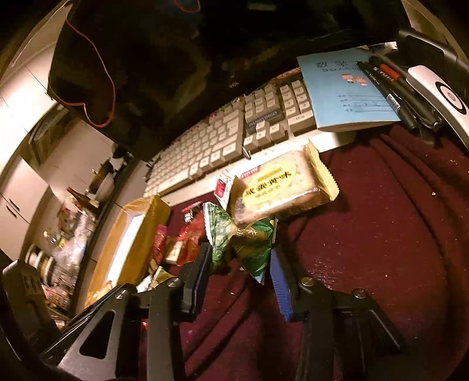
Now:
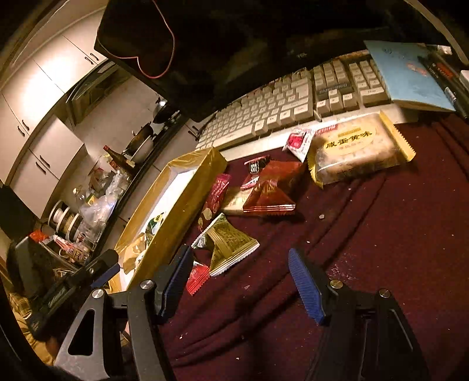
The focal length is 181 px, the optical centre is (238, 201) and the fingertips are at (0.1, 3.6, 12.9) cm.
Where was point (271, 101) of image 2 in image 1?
[205, 140]
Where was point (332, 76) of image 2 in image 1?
[262, 105]
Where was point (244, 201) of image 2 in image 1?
[180, 252]
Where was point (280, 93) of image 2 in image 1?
[213, 131]
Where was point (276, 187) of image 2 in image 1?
[197, 245]
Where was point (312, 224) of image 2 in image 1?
[234, 276]
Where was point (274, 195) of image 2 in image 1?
[196, 252]
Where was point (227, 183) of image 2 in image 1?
[165, 236]
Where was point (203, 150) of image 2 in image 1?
[149, 197]
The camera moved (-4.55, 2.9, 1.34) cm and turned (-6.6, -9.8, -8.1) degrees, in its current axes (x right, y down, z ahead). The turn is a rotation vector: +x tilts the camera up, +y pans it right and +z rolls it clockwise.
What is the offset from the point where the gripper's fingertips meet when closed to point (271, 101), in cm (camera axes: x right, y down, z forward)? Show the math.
Same point in image 1: (205, 140)
Lens distortion: too large to triangulate
Depth by eye: about 27.0 cm
Right of the camera: about 5.5 cm
Down from the camera: about -16.9 cm
Offset = (right, down, depth) - fingertips = (5.5, -16.9, 27.0) - (0.1, 3.6, 12.9) = (5.4, -20.5, 14.1) cm
Between the fingers? no
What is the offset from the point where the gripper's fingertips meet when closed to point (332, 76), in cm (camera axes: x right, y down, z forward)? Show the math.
Same point in image 1: (262, 105)
Lens distortion: too large to triangulate
Depth by eye: about 19.3 cm
Right of the camera: about 13.8 cm
Down from the camera: about -18.3 cm
Offset = (right, down, depth) - fingertips = (13.8, -18.3, 19.3) - (0.1, 3.6, 12.9) = (13.7, -21.9, 6.4) cm
Between the fingers? no
